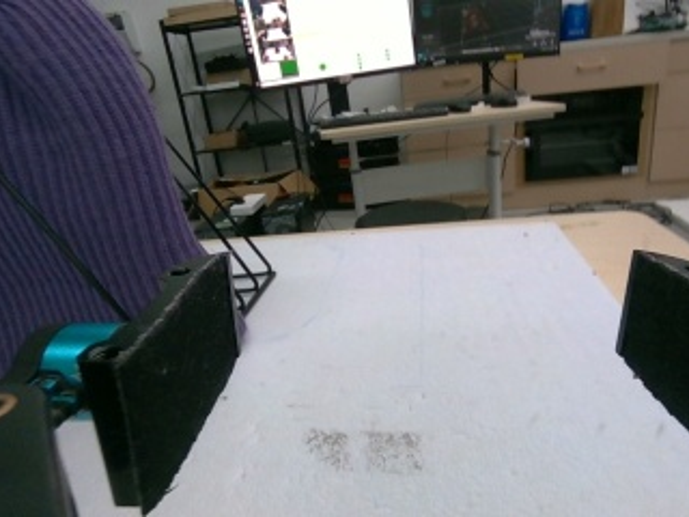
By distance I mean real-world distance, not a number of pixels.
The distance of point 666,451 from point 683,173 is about 285.9 cm.
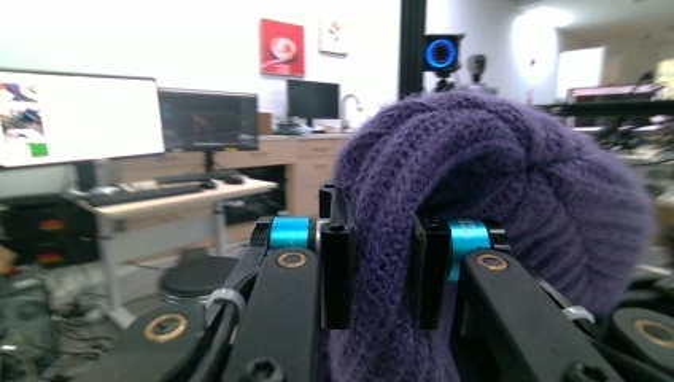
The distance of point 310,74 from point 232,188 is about 240.2 cm.
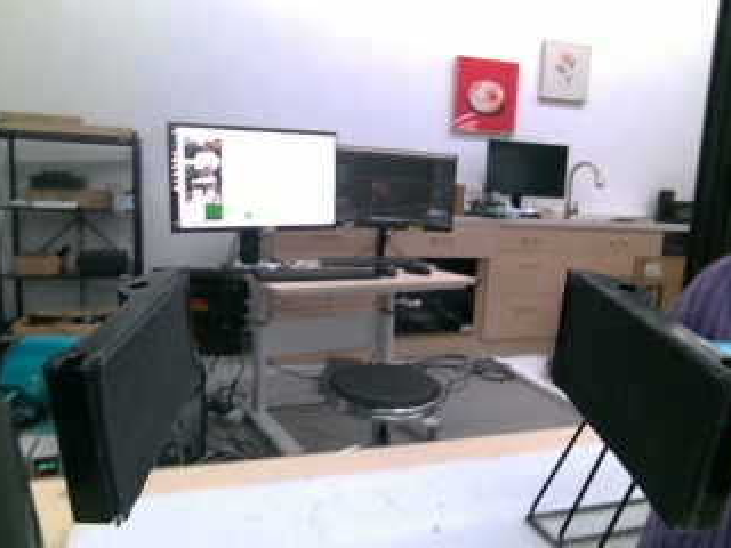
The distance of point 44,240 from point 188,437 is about 195.4 cm.
